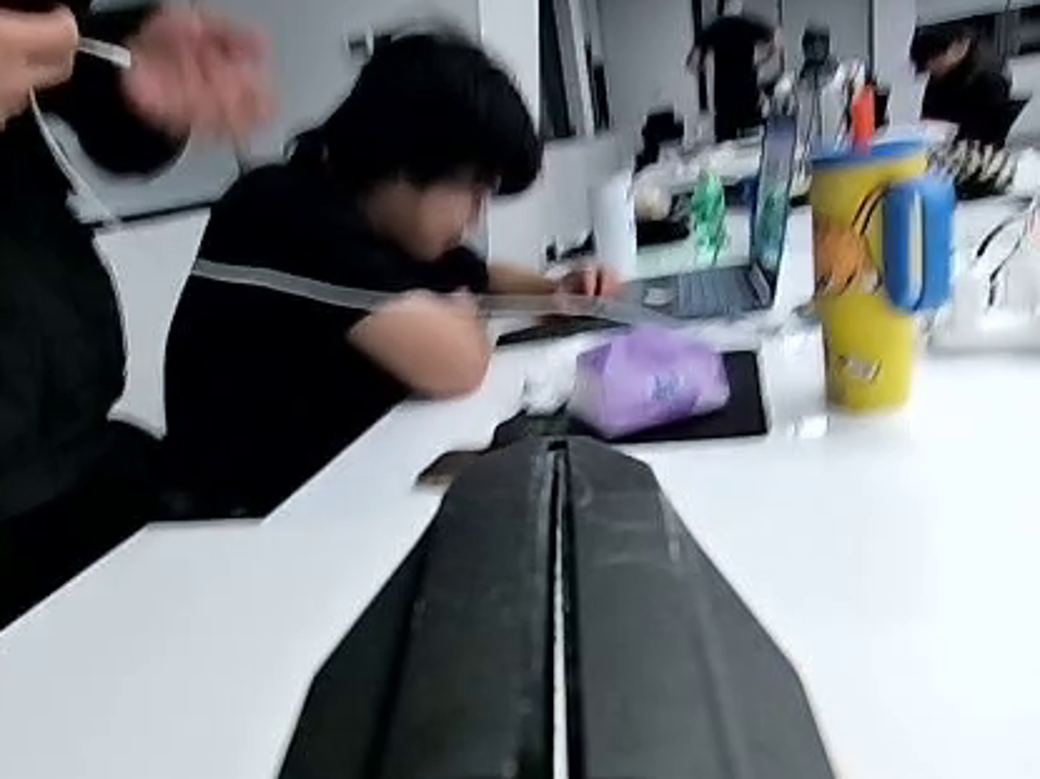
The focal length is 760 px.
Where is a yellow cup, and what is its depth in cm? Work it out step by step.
Position in the image: (885, 216)
Edge pixels: (879, 144), (893, 406)
Size in pixels = sqrt((893 - 879)**2 + (406 - 144)**2) = 262 px
True size ~ 20.4 cm
Distance = focal length * true size / size in pixels = 760 * 20.4 / 262 = 59.2 cm
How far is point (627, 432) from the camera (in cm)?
65.9
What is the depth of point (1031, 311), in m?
0.681
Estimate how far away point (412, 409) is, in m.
0.859
